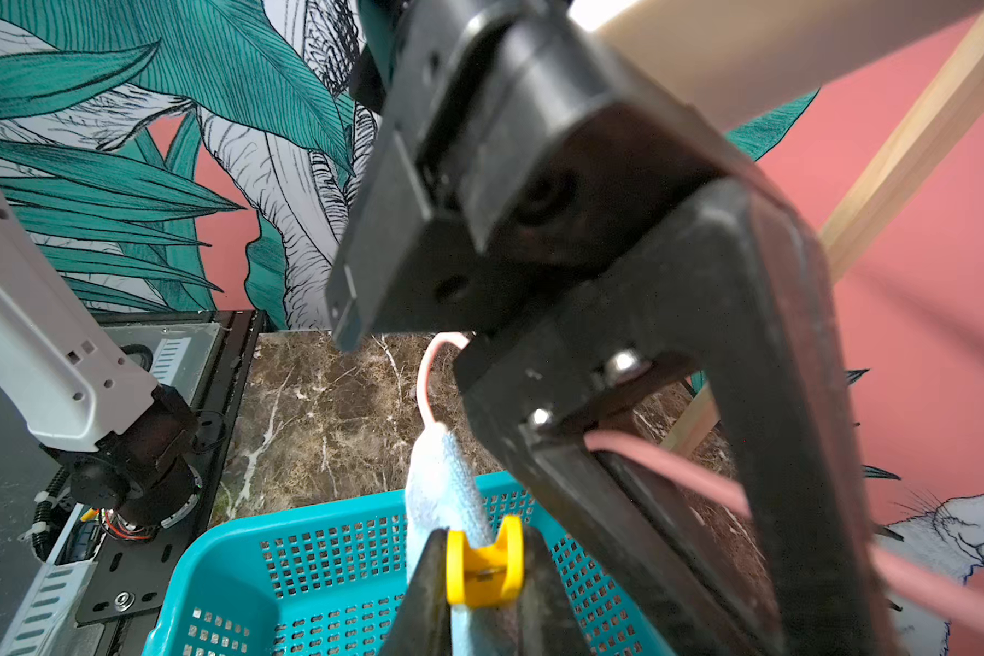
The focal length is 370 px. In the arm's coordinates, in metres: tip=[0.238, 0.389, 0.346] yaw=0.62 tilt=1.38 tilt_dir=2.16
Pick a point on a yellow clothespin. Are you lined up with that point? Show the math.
Yellow clothespin: at (484, 568)
Where the gripper would land, going straight down: (482, 547)
Error right in the image ≈ -0.001 m
Error up in the image ≈ -0.009 m
Image right, in the arm's axes = (cos(yaw), sin(yaw)) = (cos(0.62), sin(0.62)) = (0.814, 0.581)
Image up, in the arm's axes = (-sin(yaw), cos(yaw)) = (-0.581, 0.814)
Move = error right × image right + error up × image up = -0.001 × (0.814, 0.581) + (-0.009) × (-0.581, 0.814) = (0.004, -0.008) m
Target = tip + move = (0.238, 0.389) + (0.004, -0.008) = (0.242, 0.381) m
Distance to move = √(0.004² + (-0.008)²) = 0.009 m
Lined up (within 0.02 m)? 0.009 < 0.02, so yes
